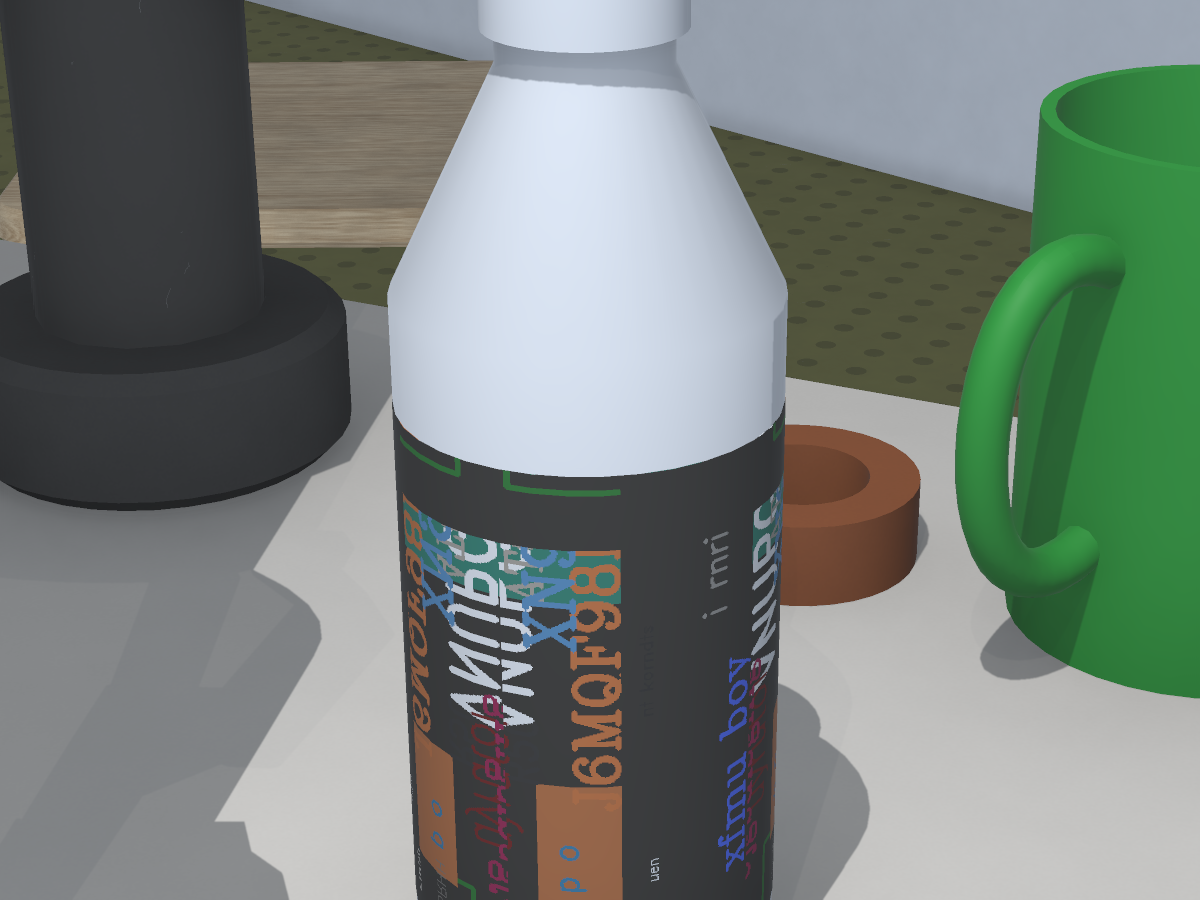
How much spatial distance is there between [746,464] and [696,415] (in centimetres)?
1.5

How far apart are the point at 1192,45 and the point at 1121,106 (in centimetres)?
247.7

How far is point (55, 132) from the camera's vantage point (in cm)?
53.3

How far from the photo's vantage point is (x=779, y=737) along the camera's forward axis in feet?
1.500

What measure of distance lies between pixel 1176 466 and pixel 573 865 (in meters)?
0.163

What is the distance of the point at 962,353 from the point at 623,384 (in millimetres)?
2371

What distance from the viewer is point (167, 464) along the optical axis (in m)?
0.544

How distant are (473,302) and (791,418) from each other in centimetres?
28.3

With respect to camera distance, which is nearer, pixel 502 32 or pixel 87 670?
pixel 502 32

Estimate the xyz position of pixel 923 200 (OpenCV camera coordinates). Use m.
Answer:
(0.437, -0.337, 3.151)

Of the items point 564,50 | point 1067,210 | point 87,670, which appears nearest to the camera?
point 564,50

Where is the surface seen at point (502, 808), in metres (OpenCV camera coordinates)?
(-0.015, 0.054, 0.352)

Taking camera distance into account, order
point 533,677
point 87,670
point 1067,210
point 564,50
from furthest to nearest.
point 87,670 → point 1067,210 → point 533,677 → point 564,50

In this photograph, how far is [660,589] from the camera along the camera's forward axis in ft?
1.099

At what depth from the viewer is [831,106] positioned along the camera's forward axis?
3.296 meters

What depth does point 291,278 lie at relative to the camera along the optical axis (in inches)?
23.39

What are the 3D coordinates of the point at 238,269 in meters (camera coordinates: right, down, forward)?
(-0.087, -0.043, 0.560)

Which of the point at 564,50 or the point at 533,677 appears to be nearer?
the point at 564,50

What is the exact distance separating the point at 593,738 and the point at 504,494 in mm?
41

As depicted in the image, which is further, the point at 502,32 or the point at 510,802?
the point at 510,802

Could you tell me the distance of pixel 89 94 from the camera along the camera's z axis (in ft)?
1.727

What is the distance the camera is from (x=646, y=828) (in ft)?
1.152

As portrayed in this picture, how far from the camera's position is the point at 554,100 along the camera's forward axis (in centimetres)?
32.0
